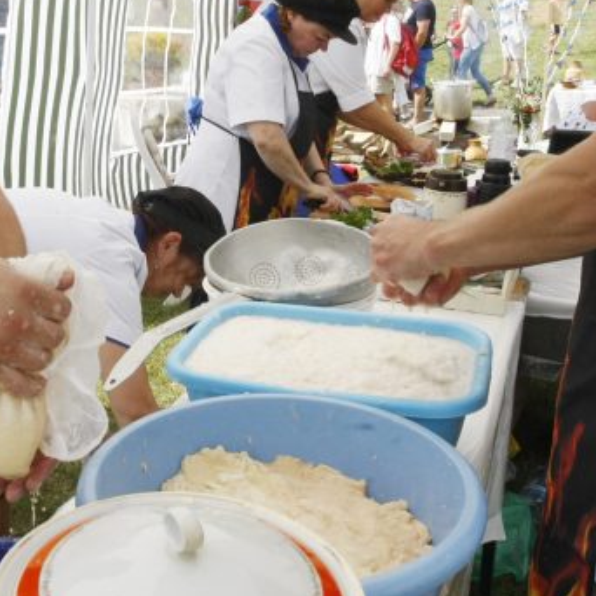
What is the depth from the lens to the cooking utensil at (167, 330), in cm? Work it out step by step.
Edges: (102, 388), (225, 292)
Actual size across the view ≈ 28.7 cm
Size in pixels = √((225 − 102)² + (388 − 292)²) = 156 px
Focal length ≈ 850 px
Depth = focal length × actual size / size in pixels = 850 × 28.7 / 156 = 156.4 cm
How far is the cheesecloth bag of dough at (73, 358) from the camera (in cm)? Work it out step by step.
Edges: (52, 252), (82, 458)
Actual size across the view ≈ 28.8 cm
Size in pixels = √((82 − 52)² + (458 − 252)²) = 208 px
Depth = focal length × actual size / size in pixels = 850 × 28.8 / 208 = 117.7 cm
